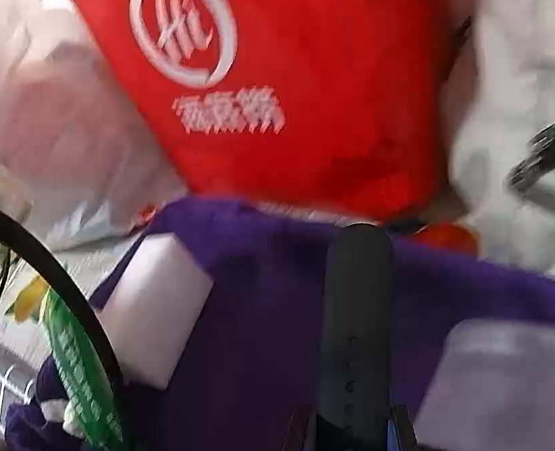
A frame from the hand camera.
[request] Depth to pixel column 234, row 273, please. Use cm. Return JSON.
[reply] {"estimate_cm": 27.5}
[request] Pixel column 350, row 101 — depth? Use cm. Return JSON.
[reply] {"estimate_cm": 20.3}
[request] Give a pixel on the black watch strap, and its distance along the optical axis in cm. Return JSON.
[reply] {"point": [353, 340], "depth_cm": 11.0}
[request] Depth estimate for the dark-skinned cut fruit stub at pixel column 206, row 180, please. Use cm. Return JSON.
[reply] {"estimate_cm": null}
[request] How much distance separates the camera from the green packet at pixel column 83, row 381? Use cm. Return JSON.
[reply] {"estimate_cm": 20.6}
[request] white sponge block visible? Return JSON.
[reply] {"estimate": true}
